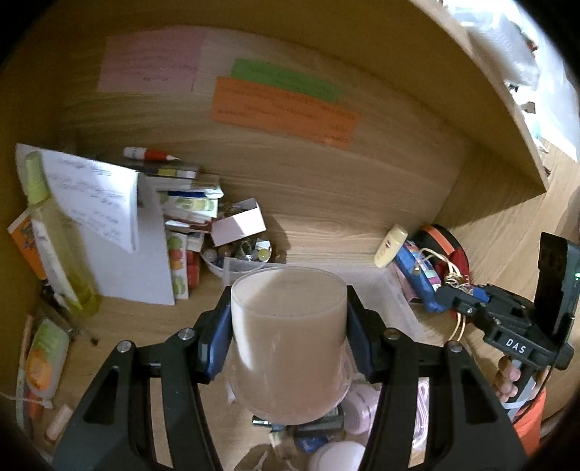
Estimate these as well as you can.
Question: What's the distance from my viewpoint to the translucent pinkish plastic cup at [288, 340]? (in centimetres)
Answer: About 7.6cm.

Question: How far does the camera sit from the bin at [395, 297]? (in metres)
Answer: Approximately 0.306m.

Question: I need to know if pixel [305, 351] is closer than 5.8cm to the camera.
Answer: no

